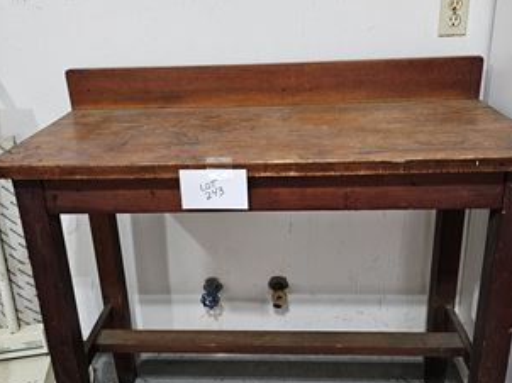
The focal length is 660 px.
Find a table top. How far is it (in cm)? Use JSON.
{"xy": [275, 139], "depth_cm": 130.7}
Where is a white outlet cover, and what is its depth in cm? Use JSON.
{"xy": [453, 12], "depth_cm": 152.7}
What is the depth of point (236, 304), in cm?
185.7
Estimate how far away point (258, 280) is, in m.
1.823
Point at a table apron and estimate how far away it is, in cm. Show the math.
Location: (287, 194)
Edges: (46, 197), (500, 190)
Span in the image = sqrt((500 - 46)^2 + (197 - 190)^2) = 454 px
Actual span: about 84.7 cm
Depth = focal length * actual span / span in the image = 660 * 84.7 / 454 = 123.1 cm
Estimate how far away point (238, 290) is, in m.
1.839
